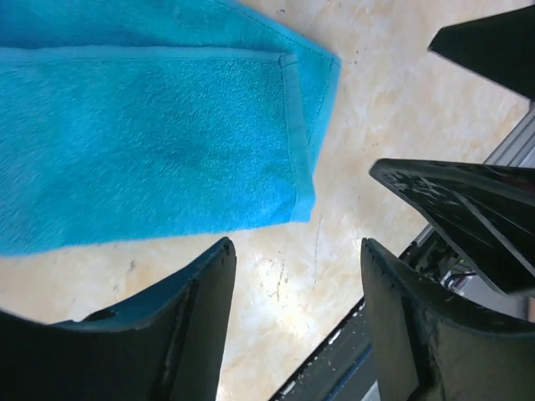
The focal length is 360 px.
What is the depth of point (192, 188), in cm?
20.7
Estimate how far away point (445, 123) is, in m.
0.392
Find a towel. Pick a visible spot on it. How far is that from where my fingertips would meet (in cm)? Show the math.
Where the fingertips would meet: at (297, 247), depth ≈ 14.9 cm
Towel: at (68, 171), depth ≈ 16.5 cm
Ahead = object depth − fingertip depth = 16.5 − 14.9 = 1.6 cm
Right of the fingertips ≈ -10.5 cm
Down from the fingertips ≈ -3.3 cm
Straight-line distance = √(ahead² + right² + down²) = √(1.6² + (-10.5)² + (-3.3)²) = 11.1 cm
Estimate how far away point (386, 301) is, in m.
0.110
